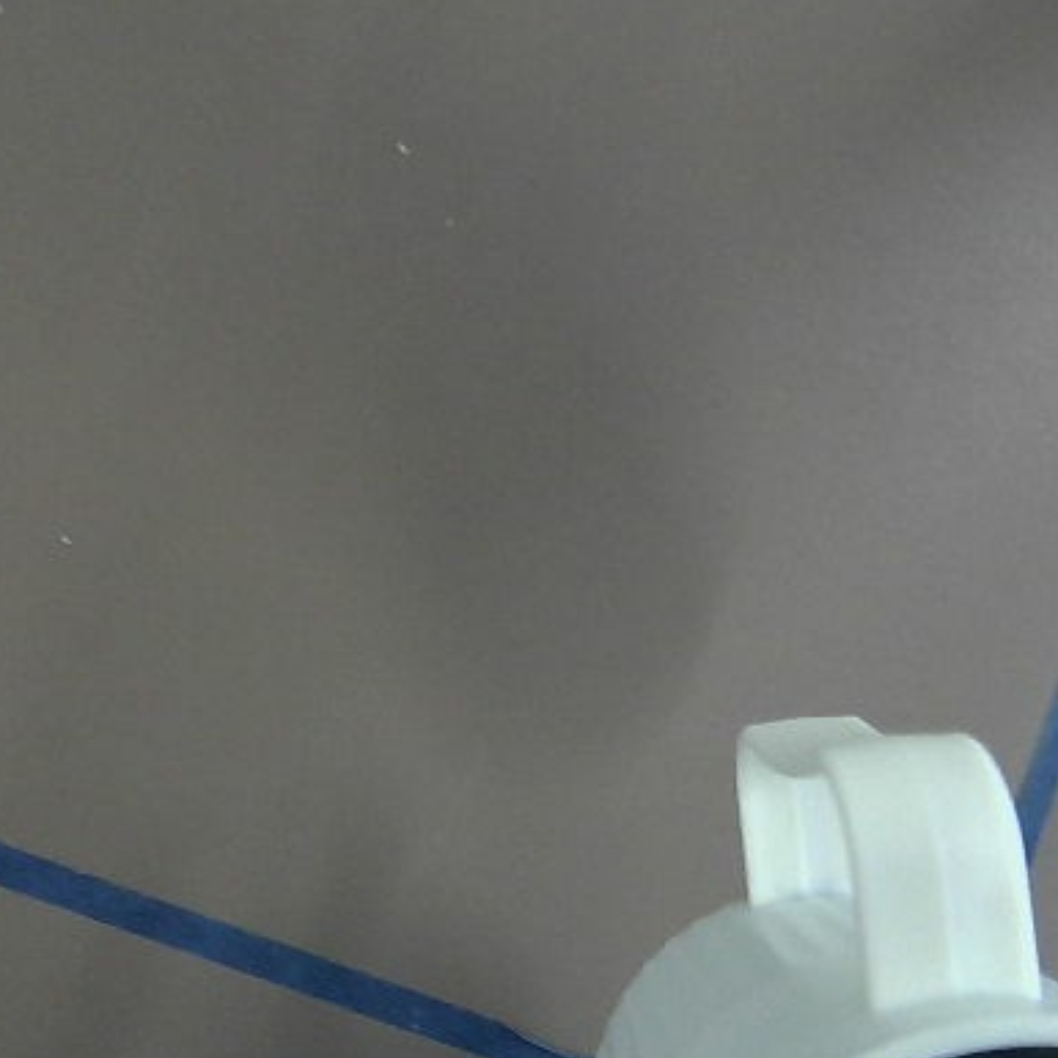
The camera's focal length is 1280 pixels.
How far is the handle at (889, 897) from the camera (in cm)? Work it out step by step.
Physical size ≈ 3.7 cm
Opposite edges: (875, 732), (899, 1006)
Size in the image = √((899 − 875)² + (1006 − 732)²) = 275 px
Distance = focal length × physical size ÷ size in the image = 1280 × 3.7 ÷ 275 = 17.2 cm
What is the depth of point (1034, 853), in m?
0.338
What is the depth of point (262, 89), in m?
0.305
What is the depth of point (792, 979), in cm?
19.6
